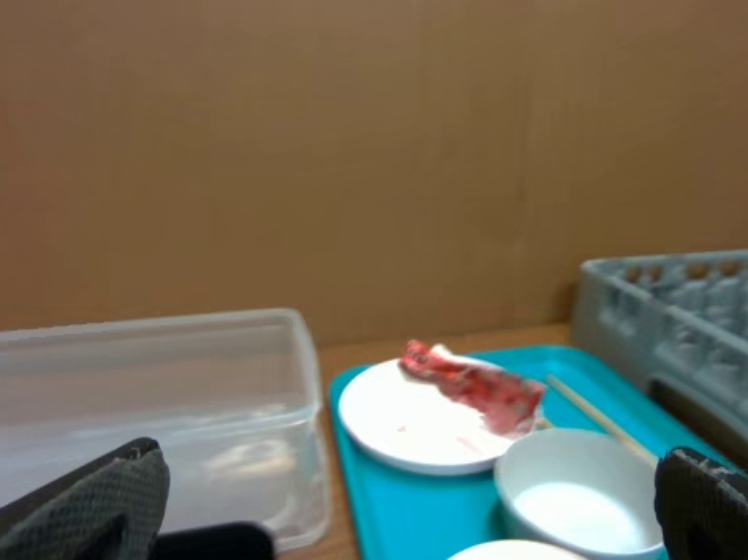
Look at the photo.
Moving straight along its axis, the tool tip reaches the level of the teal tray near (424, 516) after 19 cm.
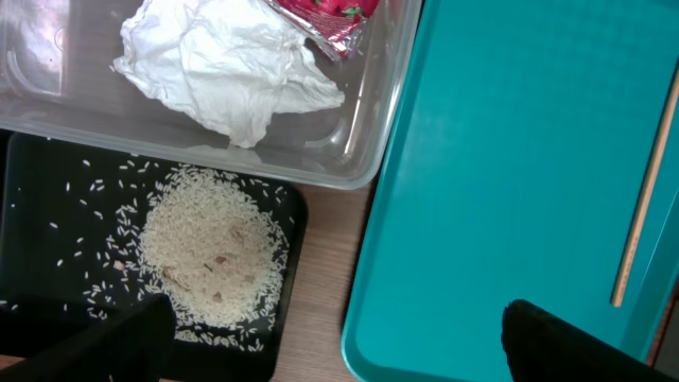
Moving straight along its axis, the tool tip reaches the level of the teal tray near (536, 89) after 25 cm.
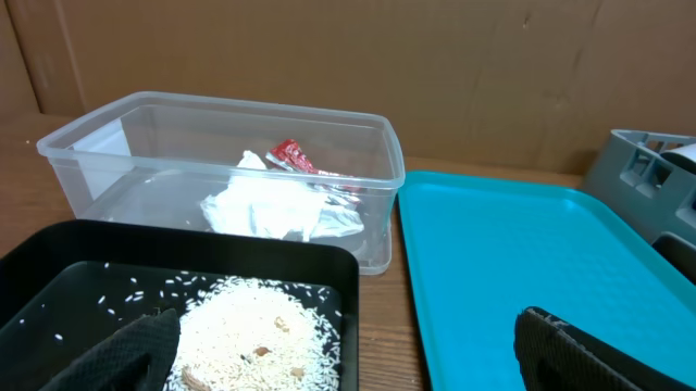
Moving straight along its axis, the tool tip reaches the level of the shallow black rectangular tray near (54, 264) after 17 cm.
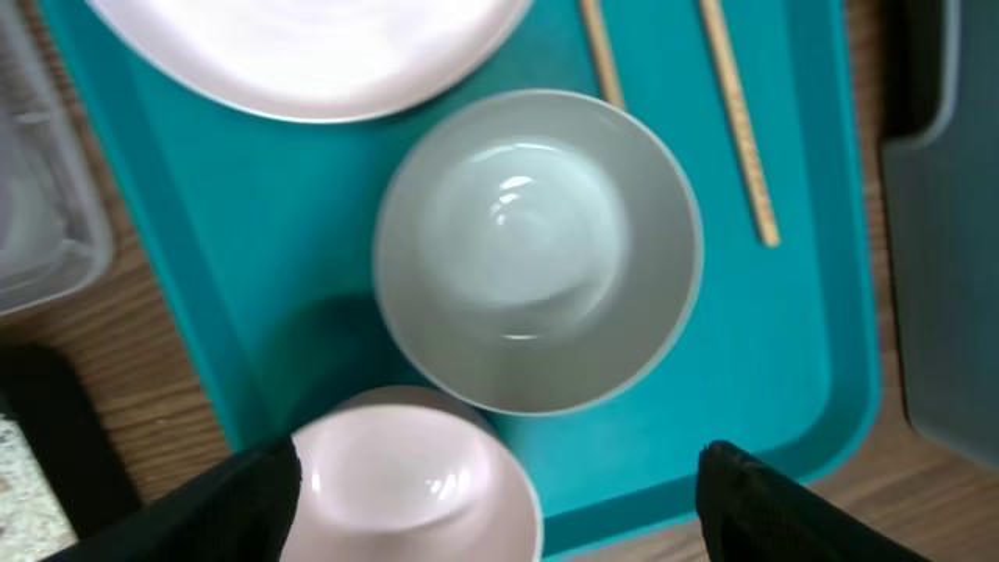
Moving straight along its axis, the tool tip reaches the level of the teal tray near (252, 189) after 14 cm.
